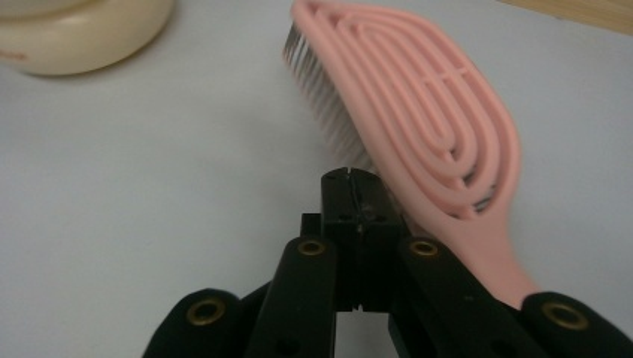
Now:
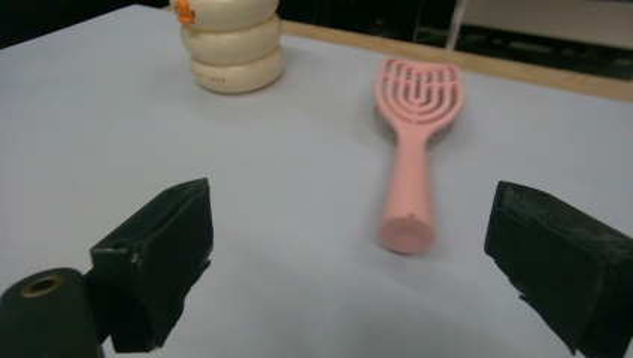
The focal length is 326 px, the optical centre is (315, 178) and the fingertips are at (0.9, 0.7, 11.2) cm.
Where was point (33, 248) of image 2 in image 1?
out of view
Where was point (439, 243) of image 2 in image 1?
out of view
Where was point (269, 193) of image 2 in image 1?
out of view
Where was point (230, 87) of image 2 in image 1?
[49, 67]
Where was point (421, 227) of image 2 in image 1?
out of view
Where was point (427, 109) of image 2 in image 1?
[471, 164]
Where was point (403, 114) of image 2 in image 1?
[436, 188]
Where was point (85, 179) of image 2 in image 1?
out of view
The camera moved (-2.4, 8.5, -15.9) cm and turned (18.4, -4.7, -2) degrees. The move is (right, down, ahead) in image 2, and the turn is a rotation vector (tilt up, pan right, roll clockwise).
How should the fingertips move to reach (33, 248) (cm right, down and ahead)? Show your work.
Same point in image 1: out of view, so can't triangulate
Depth ≈ 20.9 cm
Right of the camera ≈ -18.3 cm
Down from the camera ≈ 4.5 cm
Offset = (right, down, depth) − fingertips = (-18.3, 4.5, 20.9) − (0.9, 0.7, 11.2) = (-19.2, 3.8, 9.7) cm
Is that point where the fingertips would close? no
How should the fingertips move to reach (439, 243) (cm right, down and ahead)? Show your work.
Same point in image 1: out of view, so can't triangulate
Depth ≈ 20.4 cm
Right of the camera = (x − centre x) × depth / focal length = (439 − 315) × 20.4 / 326 = 7.8 cm
Down from the camera = (y − centre y) × depth / focal length = (243 − 178) × 20.4 / 326 = 4.1 cm
Offset = (right, down, depth) − fingertips = (7.8, 4.1, 20.4) − (0.9, 0.7, 11.2) = (6.9, 3.4, 9.2) cm
Is that point where the fingertips would close? no
